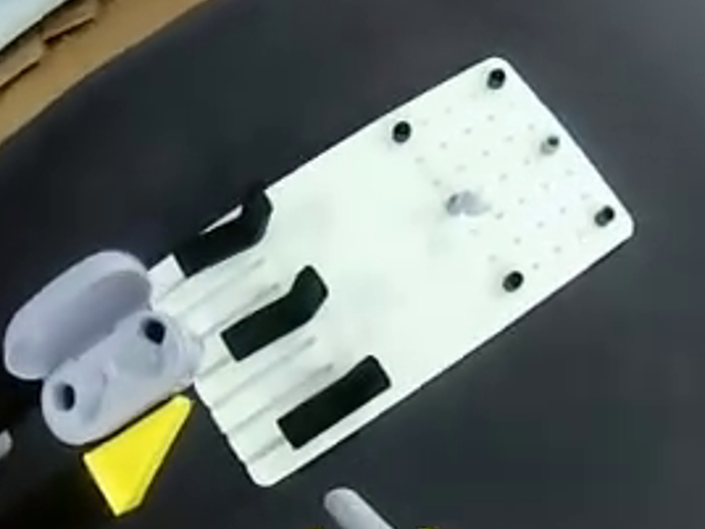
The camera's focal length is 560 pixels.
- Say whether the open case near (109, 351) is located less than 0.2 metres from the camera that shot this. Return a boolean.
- True
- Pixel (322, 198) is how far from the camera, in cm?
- 35.7 centimetres
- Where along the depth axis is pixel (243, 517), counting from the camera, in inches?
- 12.5 inches
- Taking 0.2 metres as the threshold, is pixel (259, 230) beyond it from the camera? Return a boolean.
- True
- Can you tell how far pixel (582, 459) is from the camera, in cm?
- 31.4 centimetres
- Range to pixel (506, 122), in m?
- 0.364 metres
